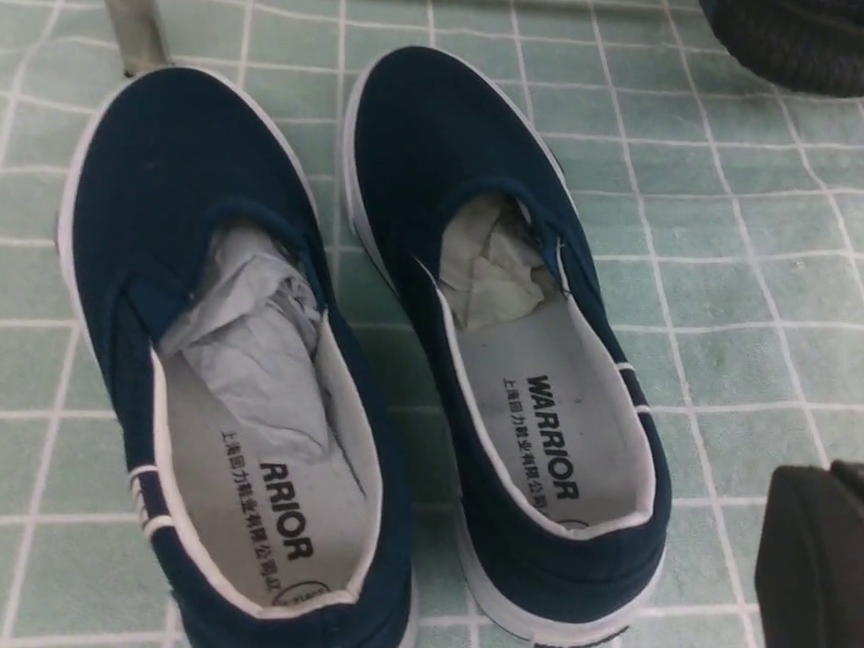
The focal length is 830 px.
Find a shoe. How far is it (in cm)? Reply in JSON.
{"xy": [269, 487], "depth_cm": 27.3}
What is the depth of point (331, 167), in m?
0.392
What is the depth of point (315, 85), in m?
0.423
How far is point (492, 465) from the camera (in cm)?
24.2
